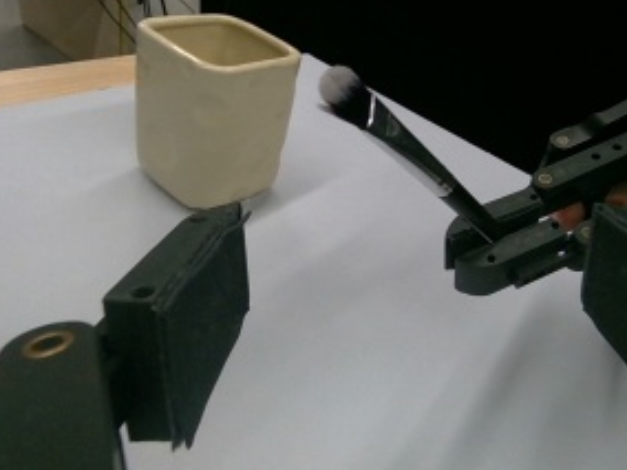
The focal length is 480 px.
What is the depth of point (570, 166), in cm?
18.9
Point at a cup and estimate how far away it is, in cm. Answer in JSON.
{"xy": [213, 107], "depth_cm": 27.6}
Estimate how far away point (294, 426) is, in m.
0.227
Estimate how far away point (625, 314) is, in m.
0.085
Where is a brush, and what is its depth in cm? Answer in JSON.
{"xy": [398, 140], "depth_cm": 11.8}
